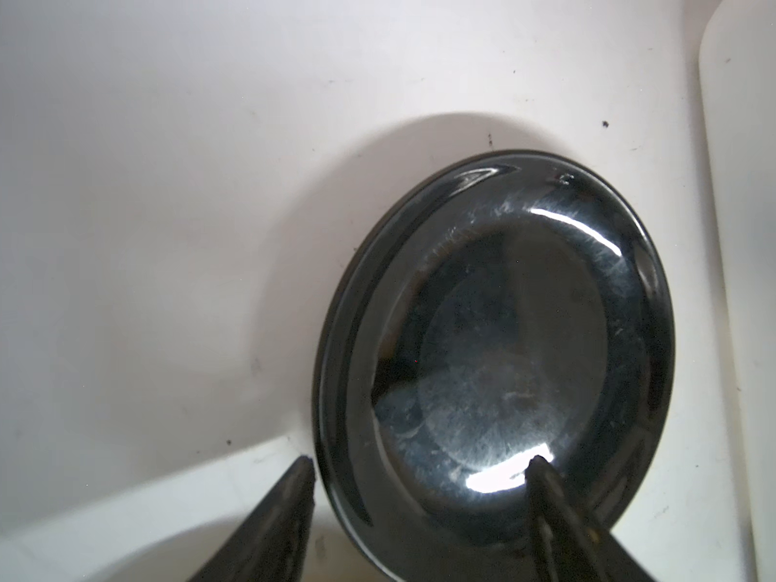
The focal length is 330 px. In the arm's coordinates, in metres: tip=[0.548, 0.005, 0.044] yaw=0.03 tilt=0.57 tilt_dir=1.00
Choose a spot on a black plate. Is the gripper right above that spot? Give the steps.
Black plate: at (496, 350)
Going straight down, the gripper lands at: (396, 442)
Error right in the picture ≈ 0.041 m
Error up in the picture ≈ 0.026 m
Picture right, in the arm's axes = (cos(yaw), sin(yaw)) = (cos(0.03), sin(0.03)) = (1.000, 0.030)
Picture up, in the arm's axes = (-sin(yaw), cos(yaw)) = (-0.030, 1.000)
Move = error right × picture right + error up × picture up = 0.041 × (1.000, 0.030) + 0.026 × (-0.030, 1.000) = (0.040, 0.027) m
Goal = tip + move = (0.548, 0.005) + (0.040, 0.027) = (0.588, 0.032) m
Length of the move = √(0.040² + 0.027²) = 0.048 m
Lined up (within 0.02 m)? 0.048 ≥ 0.02, so no
